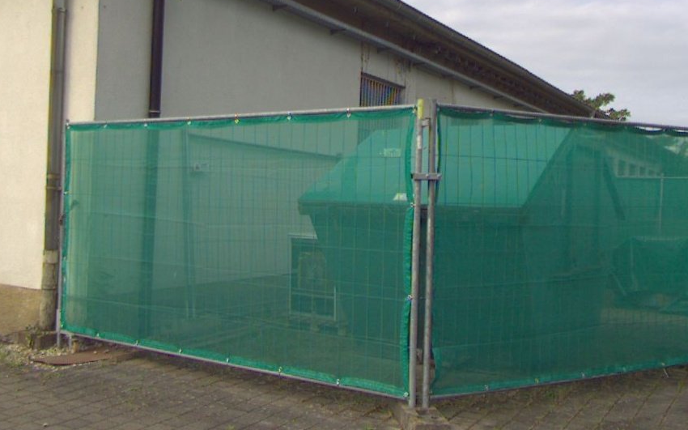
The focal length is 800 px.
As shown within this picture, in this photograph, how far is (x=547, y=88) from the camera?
19.9m

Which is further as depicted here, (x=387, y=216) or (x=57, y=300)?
(x=57, y=300)

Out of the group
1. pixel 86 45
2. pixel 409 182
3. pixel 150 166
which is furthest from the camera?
pixel 86 45

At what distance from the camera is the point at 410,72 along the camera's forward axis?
43.9 feet

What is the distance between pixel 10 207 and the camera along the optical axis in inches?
290

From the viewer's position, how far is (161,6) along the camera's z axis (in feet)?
25.2

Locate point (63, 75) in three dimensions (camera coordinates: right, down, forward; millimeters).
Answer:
(-2569, -1227, 7012)

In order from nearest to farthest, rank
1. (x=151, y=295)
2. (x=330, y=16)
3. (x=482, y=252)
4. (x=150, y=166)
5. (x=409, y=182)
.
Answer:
(x=409, y=182)
(x=482, y=252)
(x=150, y=166)
(x=151, y=295)
(x=330, y=16)

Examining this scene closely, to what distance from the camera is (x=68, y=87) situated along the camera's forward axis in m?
6.99

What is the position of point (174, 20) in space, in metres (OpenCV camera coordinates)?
(-1.71, -1.88, 7.85)

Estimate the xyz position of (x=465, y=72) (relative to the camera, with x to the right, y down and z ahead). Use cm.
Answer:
(217, -253, 1509)

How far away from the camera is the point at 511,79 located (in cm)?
1798

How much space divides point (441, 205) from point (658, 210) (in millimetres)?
1994

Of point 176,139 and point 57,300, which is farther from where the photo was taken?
point 176,139

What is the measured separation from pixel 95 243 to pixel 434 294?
125 inches

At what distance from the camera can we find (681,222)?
682 cm

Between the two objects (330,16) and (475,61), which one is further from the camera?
(475,61)

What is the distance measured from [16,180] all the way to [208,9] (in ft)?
8.82

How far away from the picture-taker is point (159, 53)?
768 cm

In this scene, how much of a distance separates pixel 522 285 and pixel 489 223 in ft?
1.84

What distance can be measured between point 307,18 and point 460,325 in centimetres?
585

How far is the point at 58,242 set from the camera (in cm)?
692

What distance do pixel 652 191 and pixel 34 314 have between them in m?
5.41
